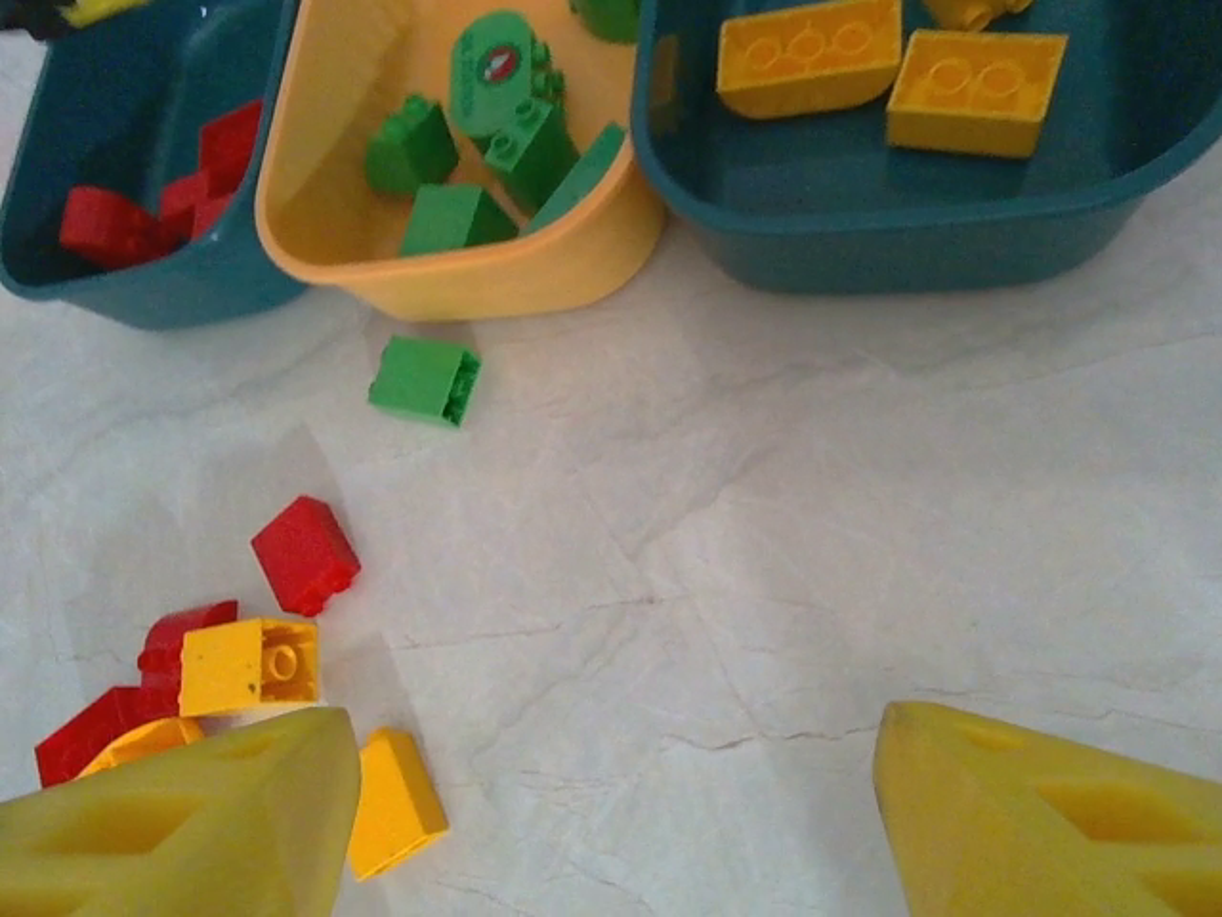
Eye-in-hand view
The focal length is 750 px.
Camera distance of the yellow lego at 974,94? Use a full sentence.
The camera is separated from the yellow lego at 974,94 by 24.8cm.
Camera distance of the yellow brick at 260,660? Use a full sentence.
The camera is separated from the yellow brick at 260,660 by 27.7cm.
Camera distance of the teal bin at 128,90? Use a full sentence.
The camera is separated from the teal bin at 128,90 by 42.0cm.
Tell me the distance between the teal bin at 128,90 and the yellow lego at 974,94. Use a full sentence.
The yellow lego at 974,94 lies at a distance from the teal bin at 128,90 of about 43.7cm.
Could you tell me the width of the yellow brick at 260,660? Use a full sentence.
The real width of the yellow brick at 260,660 is roughly 3.2cm.
